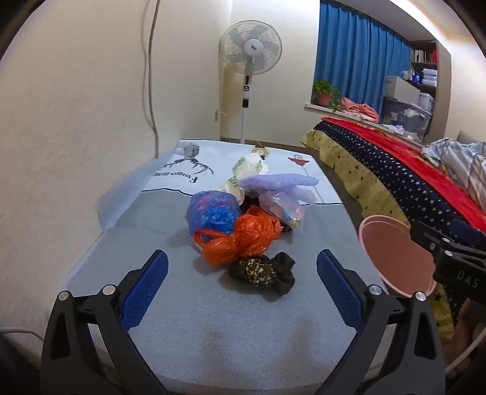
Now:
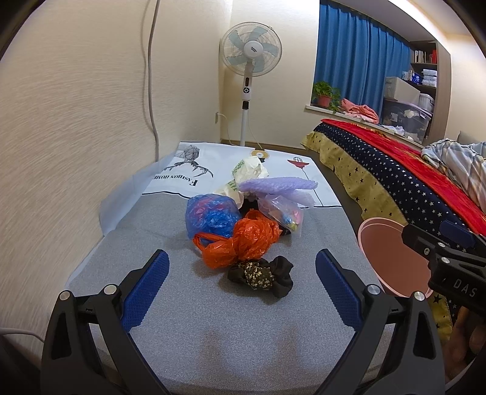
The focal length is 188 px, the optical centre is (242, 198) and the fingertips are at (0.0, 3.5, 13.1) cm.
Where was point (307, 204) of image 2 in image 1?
[309, 201]
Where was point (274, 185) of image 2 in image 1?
[275, 181]
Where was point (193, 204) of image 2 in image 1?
[196, 201]
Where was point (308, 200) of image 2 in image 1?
[309, 197]
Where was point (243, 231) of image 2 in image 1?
[244, 227]
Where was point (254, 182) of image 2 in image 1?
[255, 178]
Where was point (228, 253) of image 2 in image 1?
[229, 249]
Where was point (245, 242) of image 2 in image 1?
[247, 238]
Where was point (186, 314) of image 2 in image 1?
[187, 312]
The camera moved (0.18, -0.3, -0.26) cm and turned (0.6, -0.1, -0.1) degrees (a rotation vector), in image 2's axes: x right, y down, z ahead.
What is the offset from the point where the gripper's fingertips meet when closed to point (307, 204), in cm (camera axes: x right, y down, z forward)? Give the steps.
Same point in image 1: (309, 201)
Lens distortion: small
Without the rotation = (309, 201) rotated by (-0.6, 0.1, 0.1) degrees = (309, 203)
Shift in x = 309 - 307 = 2 px, too small to triangulate
Depth by eye ≈ 33.6 cm
Right of the camera ≈ 12.1 cm
Down from the camera ≈ 1.2 cm
From the fingertips = (right, down, depth) - fingertips = (12.1, 1.2, 33.6) - (0.0, 3.5, 13.1) = (12.1, -2.3, 20.5) cm
If I closed now, would that point be between the fingertips? no
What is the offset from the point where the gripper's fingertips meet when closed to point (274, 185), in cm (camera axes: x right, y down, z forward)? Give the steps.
Same point in image 1: (275, 181)
Lens distortion: small
Without the rotation = (275, 181) rotated by (-0.6, 0.1, 0.1) degrees = (275, 183)
Shift in y = 183 - 185 = -2 px, too small to triangulate
Depth by eye ≈ 30.7 cm
Right of the camera = (x - centre x) · depth / focal length = (274 - 242) · 30.7 / 188 = 5.2 cm
Down from the camera = (y - centre y) · depth / focal length = (185 - 198) · 30.7 / 188 = -2.1 cm
From the fingertips = (right, down, depth) - fingertips = (5.2, -2.1, 30.7) - (0.0, 3.5, 13.1) = (5.2, -5.6, 17.6) cm
If I closed now, would that point be between the fingertips? no
